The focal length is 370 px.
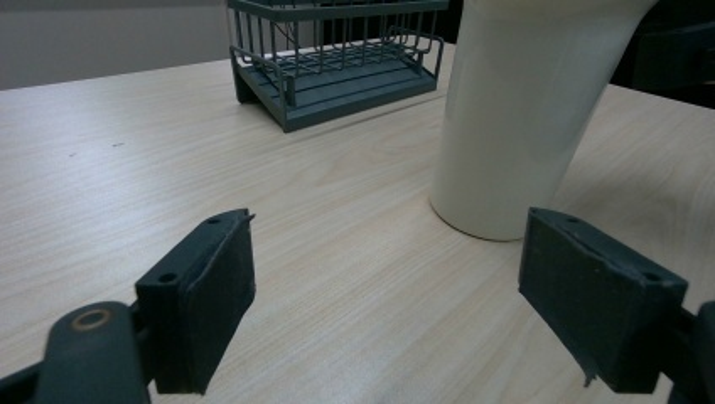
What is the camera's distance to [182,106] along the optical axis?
37.6 cm

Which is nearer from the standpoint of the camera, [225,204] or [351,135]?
[225,204]

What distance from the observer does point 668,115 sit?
45.9 cm

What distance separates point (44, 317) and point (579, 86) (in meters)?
0.276

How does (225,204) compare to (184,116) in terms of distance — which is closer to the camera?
(225,204)

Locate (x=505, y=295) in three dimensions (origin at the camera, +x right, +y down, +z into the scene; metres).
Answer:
(0.080, 0.051, 0.198)

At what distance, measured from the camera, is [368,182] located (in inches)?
11.07

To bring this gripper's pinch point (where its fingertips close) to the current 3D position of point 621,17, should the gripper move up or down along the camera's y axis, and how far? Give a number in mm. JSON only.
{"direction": "up", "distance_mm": 89}

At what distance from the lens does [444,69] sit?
556mm

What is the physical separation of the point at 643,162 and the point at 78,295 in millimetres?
447

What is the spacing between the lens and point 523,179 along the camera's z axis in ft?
0.683

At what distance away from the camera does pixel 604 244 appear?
72 millimetres

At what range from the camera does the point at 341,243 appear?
22.3cm

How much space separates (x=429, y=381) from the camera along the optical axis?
6.11 inches

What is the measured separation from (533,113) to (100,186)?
28.1 cm

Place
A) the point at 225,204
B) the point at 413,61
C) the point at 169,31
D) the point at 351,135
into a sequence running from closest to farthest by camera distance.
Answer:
the point at 225,204, the point at 351,135, the point at 413,61, the point at 169,31

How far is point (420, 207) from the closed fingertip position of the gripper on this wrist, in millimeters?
149

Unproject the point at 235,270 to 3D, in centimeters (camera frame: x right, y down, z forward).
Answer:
(-2.9, 1.6, 8.6)

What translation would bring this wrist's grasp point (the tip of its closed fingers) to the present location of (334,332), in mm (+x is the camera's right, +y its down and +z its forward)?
(-20, 54, 59)

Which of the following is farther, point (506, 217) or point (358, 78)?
point (358, 78)

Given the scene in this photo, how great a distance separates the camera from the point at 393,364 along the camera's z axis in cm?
16.0

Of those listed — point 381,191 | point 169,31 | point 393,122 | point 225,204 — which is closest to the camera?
point 225,204

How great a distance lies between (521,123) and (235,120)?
0.882 ft

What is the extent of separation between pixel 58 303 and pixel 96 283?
0.017 meters

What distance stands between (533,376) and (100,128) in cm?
37.7

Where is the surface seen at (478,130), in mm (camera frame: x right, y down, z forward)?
(67, -40, 203)

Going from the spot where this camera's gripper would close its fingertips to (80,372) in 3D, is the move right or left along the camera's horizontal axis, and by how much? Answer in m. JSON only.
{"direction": "left", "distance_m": 0.048}
